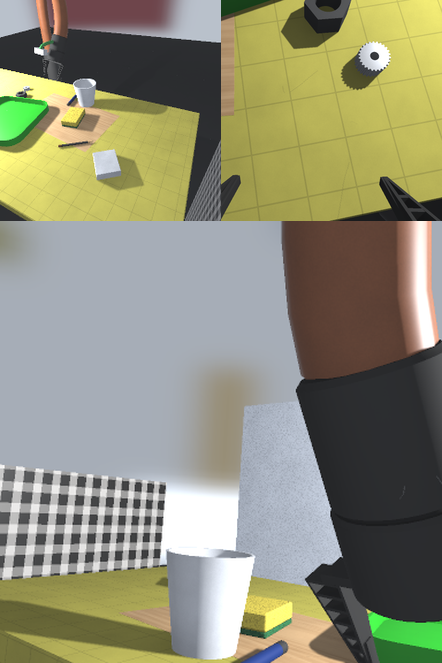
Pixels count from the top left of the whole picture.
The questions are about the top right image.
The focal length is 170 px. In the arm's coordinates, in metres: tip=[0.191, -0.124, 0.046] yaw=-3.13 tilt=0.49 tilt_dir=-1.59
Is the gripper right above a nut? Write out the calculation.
Nut: pixel (323, 18)
Going straight down, the gripper lands at: (309, 170)
Error right in the image ≈ 0.013 m
Error up in the image ≈ 0.134 m
Image right, in the arm's axes = (cos(yaw), sin(yaw)) = (cos(-3.13), sin(-3.13)) = (-1.000, -0.012)
Image up, in the arm's axes = (-sin(yaw), cos(yaw)) = (0.012, -1.000)
Move = error right × image right + error up × image up = 0.013 × (-1.000, -0.012) + 0.134 × (0.012, -1.000) = (-0.011, -0.134) m
Target = tip + move = (0.191, -0.124) + (-0.011, -0.134) = (0.180, -0.258) m
Length of the move = √((-0.011)² + (-0.134)²) = 0.134 m
Lined up (within 0.02 m)? 0.134 ≥ 0.02, so no
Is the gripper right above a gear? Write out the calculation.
Gear: pixel (369, 64)
Going straight down, the gripper lands at: (309, 170)
Error right in the image ≈ 0.054 m
Error up in the image ≈ 0.093 m
Image right, in the arm's axes = (cos(yaw), sin(yaw)) = (cos(-3.13), sin(-3.13)) = (-1.000, -0.012)
Image up, in the arm's axes = (-sin(yaw), cos(yaw)) = (0.012, -1.000)
Move = error right × image right + error up × image up = 0.054 × (-1.000, -0.012) + 0.093 × (0.012, -1.000) = (-0.053, -0.094) m
Target = tip + move = (0.191, -0.124) + (-0.053, -0.094) = (0.138, -0.218) m
Length of the move = √((-0.053)² + (-0.094)²) = 0.108 m
Lined up (within 0.02 m)? 0.108 ≥ 0.02, so no
